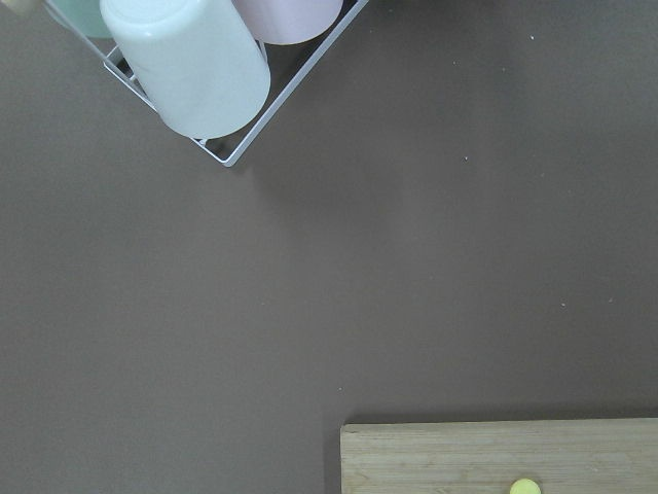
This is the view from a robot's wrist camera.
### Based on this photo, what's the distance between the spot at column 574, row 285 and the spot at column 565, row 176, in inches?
about 3.4 in

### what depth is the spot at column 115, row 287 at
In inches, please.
about 15.1 in

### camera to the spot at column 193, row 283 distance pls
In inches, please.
about 15.0 in

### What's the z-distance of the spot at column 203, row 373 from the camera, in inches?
about 14.8 in

